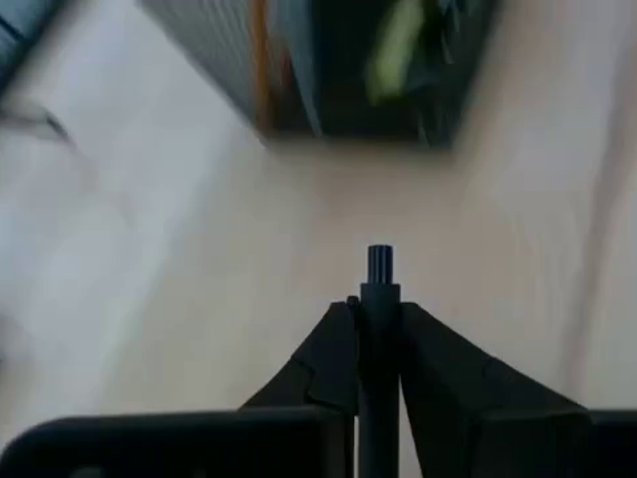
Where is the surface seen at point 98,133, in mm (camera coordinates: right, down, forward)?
(-154, -74, 307)

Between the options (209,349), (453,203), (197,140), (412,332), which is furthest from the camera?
(197,140)

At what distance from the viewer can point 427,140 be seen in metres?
0.188

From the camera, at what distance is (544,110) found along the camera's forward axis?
0.173 m

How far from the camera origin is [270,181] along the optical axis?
22.1cm

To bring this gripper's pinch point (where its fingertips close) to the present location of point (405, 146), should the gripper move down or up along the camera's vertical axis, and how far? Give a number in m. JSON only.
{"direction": "up", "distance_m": 0.063}

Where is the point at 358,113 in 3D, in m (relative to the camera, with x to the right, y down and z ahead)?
(0.019, -0.058, 0.199)

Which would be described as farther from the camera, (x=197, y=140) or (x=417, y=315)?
(x=197, y=140)

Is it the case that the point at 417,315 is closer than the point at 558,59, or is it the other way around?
the point at 417,315

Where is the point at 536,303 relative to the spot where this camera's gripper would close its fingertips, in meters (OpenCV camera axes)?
(0.061, 0.002, 0.037)

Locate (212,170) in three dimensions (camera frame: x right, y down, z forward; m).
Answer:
(-0.059, -0.038, 0.243)

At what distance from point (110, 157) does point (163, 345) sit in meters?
0.148

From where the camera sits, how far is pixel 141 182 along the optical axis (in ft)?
0.871

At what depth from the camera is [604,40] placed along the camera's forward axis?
0.573 feet

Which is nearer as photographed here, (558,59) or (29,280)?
(558,59)

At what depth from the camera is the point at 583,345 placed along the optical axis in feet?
0.443

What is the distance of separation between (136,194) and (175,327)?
0.097 m

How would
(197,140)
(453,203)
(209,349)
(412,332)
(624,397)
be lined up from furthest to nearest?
(197,140) > (209,349) > (453,203) > (624,397) > (412,332)

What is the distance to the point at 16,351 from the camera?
0.250m

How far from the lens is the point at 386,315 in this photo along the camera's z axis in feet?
0.334

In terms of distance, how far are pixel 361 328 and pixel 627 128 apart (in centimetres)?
13.5

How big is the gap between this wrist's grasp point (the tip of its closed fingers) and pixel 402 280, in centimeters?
6.4

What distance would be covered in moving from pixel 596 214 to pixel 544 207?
0.056ft

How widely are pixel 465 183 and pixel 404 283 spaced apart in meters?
0.049

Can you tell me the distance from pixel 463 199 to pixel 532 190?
0.085 feet

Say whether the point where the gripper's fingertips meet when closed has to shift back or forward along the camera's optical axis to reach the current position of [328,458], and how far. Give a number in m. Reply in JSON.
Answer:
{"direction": "back", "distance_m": 0.067}

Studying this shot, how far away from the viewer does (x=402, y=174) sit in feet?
0.624
